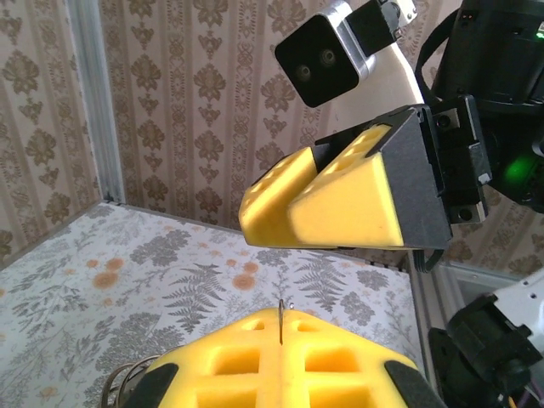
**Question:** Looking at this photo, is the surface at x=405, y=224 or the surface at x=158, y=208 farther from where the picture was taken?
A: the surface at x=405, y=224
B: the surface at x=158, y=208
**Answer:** B

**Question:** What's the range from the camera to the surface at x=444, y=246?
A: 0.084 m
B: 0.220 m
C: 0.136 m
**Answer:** C

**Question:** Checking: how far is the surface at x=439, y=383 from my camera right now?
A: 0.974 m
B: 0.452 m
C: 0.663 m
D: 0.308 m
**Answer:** B

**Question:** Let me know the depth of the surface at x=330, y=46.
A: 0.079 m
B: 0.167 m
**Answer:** B

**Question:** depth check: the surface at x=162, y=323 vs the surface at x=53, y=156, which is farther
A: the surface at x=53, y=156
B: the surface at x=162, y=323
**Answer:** A

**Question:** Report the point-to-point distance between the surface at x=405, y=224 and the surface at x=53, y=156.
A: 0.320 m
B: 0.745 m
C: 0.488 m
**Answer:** B

